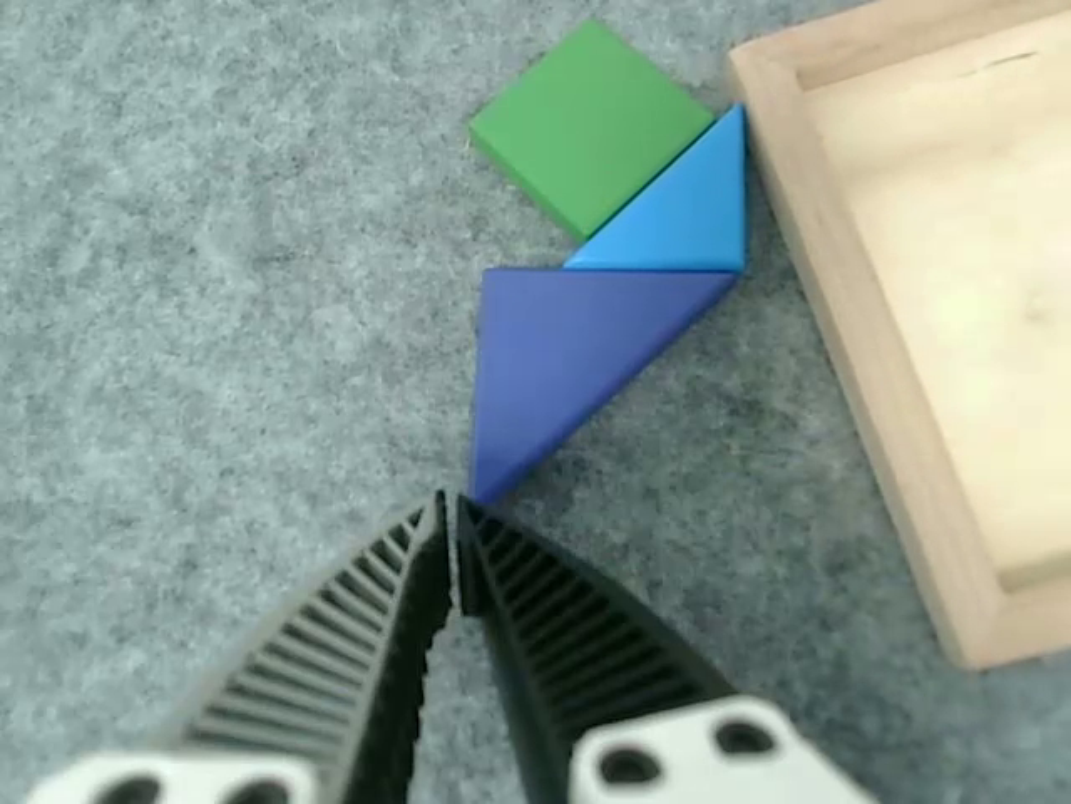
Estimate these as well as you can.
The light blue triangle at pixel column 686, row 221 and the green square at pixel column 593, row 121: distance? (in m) About 0.028 m, straight-line.
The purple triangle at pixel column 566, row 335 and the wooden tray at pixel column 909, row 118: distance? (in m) About 0.080 m, straight-line.
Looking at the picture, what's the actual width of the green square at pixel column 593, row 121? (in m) 0.036 m
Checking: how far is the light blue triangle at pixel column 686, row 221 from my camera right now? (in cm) About 14.2 cm from the camera.
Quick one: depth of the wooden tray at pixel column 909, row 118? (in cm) 14.8 cm.
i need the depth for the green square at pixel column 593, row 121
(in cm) It's roughly 14.9 cm from the lens.
